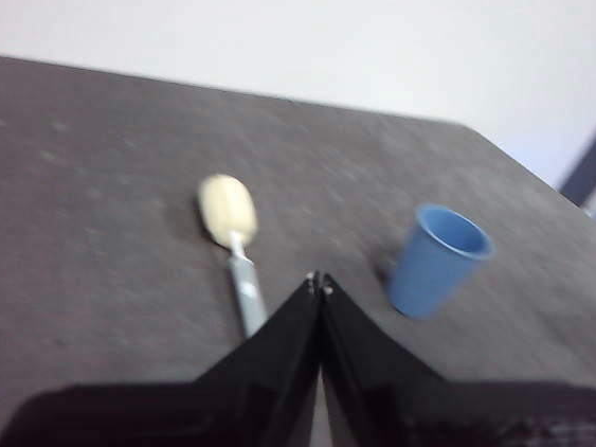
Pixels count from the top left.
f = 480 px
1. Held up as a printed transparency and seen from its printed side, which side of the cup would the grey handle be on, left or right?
Left
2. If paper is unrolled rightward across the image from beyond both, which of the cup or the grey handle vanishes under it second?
The cup
